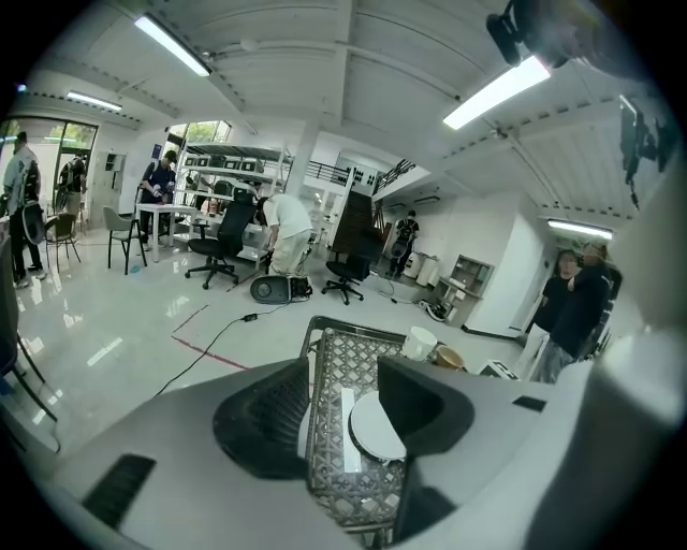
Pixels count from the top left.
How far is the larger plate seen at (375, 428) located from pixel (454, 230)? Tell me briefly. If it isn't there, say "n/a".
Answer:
Around 4.43 meters.
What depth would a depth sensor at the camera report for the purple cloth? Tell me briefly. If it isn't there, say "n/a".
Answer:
n/a
